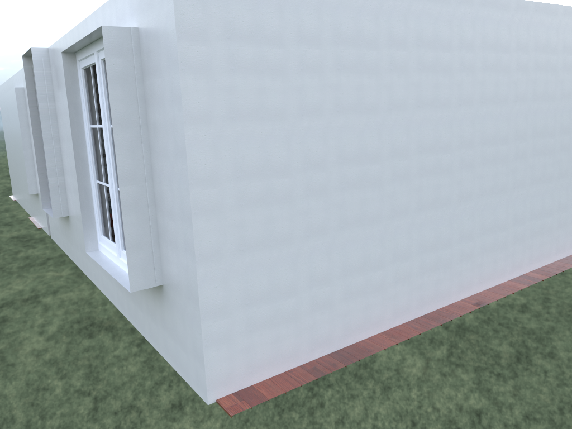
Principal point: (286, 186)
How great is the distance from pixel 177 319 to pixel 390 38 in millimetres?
2843

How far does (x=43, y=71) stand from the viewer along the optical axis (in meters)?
6.65

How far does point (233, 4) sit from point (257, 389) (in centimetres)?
273

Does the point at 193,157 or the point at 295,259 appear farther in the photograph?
the point at 295,259

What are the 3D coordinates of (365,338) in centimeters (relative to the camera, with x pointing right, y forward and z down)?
(69, 431, 132)

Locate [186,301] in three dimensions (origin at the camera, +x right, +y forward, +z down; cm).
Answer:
(-72, 358, 83)

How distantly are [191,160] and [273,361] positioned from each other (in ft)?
5.53

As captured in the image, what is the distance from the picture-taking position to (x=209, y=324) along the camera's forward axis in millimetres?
3431

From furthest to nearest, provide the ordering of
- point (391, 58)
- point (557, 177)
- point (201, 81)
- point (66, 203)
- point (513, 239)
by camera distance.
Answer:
1. point (66, 203)
2. point (557, 177)
3. point (513, 239)
4. point (391, 58)
5. point (201, 81)

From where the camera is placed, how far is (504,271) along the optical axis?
544 cm

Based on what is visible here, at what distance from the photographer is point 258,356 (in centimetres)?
370

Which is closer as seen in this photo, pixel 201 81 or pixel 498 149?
pixel 201 81

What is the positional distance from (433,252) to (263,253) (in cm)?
192

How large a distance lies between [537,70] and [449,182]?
184cm

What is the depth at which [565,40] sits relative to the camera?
567 centimetres

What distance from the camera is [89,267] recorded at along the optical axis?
20.8ft

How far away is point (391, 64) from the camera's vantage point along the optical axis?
416 cm

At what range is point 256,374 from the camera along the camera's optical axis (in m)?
3.70

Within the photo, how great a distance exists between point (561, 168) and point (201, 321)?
4.75m

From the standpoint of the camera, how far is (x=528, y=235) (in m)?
5.64

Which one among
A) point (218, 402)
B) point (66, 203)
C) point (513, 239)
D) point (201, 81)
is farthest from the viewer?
point (66, 203)

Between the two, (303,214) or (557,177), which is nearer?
(303,214)

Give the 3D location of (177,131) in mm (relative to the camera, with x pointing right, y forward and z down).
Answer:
(-717, 3282, -367)
